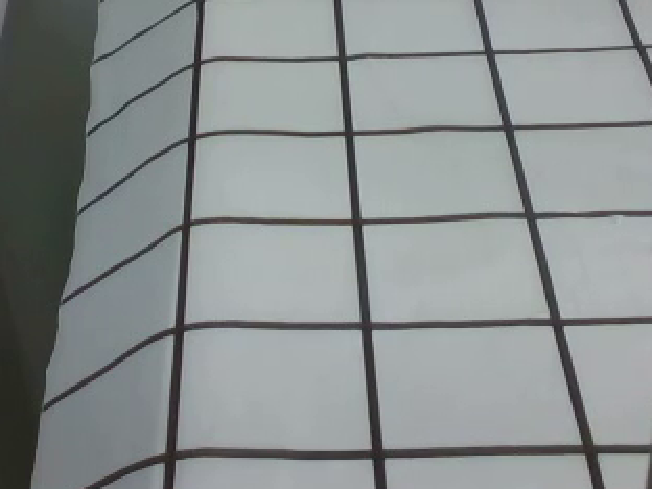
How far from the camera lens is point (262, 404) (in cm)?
35.2

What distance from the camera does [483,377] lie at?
1.177 feet

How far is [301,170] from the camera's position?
1.358 feet

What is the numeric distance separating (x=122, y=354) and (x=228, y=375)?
36 millimetres

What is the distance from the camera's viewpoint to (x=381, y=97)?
1.449ft

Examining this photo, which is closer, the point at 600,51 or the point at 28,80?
the point at 600,51

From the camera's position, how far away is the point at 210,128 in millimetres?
430

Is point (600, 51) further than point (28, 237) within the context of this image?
No

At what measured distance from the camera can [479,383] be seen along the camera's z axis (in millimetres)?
358

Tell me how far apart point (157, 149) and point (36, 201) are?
31.1cm

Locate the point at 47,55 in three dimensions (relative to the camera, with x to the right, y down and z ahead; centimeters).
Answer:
(-15.3, -10.4, 68.6)

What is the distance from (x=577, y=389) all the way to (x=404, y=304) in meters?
0.055

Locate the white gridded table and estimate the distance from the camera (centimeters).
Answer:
(433,172), 41.4 centimeters

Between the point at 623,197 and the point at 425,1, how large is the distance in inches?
4.87

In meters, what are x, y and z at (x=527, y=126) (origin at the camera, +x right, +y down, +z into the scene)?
(0.068, -0.040, 0.432)

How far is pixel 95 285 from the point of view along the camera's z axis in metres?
0.397

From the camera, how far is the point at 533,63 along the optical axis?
45.5 cm

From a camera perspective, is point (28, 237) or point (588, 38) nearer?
point (588, 38)
